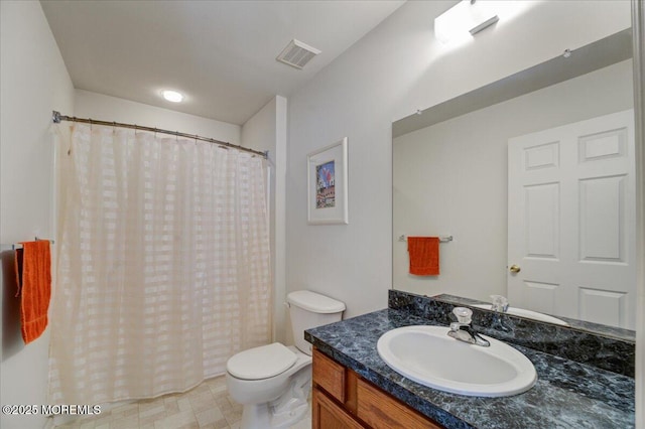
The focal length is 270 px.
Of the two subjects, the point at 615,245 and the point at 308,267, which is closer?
the point at 615,245

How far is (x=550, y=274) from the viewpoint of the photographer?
36.8 inches

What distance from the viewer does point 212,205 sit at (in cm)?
216

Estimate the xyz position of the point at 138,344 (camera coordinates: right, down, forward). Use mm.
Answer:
(-1266, 898, 1875)

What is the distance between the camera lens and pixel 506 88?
1046 millimetres

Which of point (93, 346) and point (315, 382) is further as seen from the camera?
point (93, 346)

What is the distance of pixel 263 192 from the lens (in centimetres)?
243

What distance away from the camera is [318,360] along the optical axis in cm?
105

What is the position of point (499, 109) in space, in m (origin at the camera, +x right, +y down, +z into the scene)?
(0.70, -0.41, 1.07)

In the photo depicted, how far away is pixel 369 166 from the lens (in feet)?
5.24

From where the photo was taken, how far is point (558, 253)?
0.91 metres

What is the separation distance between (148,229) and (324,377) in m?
1.59

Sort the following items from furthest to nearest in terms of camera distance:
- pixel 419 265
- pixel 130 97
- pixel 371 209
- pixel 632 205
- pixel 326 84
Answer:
pixel 130 97 > pixel 326 84 > pixel 371 209 > pixel 419 265 > pixel 632 205

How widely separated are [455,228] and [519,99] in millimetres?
545

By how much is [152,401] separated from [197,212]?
53.1 inches

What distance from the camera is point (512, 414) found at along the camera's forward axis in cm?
62

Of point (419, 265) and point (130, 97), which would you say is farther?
point (130, 97)

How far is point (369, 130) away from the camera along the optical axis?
5.27 feet

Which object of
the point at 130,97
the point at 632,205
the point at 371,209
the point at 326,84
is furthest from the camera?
the point at 130,97

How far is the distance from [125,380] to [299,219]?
5.34 feet

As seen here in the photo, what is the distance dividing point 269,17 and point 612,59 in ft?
4.92

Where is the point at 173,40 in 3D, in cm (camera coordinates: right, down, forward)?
(-93, -109, 171)

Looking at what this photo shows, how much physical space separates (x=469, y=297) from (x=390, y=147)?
826 millimetres
